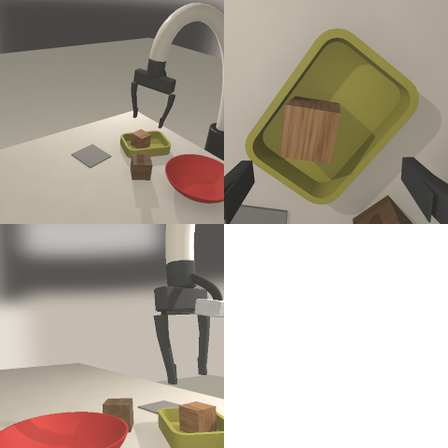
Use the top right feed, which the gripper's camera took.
(1) Report the depth value at the point at <428, 147>.
Solution: The photo places the point at <428, 147> at a depth of 8.3 in.
(2) How big is the depth gap between the tray at <360, 117> and the cube at <310, 130>?
Solution: The difference in camera distance, the tray at <360, 117> minus the cube at <310, 130>, is 1.7 in.
(3) Tell me the distance from the viewpoint to the point at <413, 12>.
Solution: The point at <413, 12> appears at a camera distance of 7.2 in.
(4) Please tell me the depth of the point at <230, 145> as seen from the camera.
Solution: The z-distance from the camera to the point at <230, 145> is 8.2 in.
(5) Please identify which of the point at <393, 200> and the point at <279, 88> is nearest the camera.
Solution: The point at <393, 200> and the point at <279, 88> differ in depth, and the closer of them is the point at <279, 88>.
(6) How much distance separates the camera from the point at <374, 182>?
Solution: The camera's distance to the point at <374, 182> comes out to 8.7 in.
(7) How distant is the cube at <310, 130> from the tray at <360, 117>?
Solution: The tray at <360, 117> and the cube at <310, 130> sit about 2.5 in from each other.
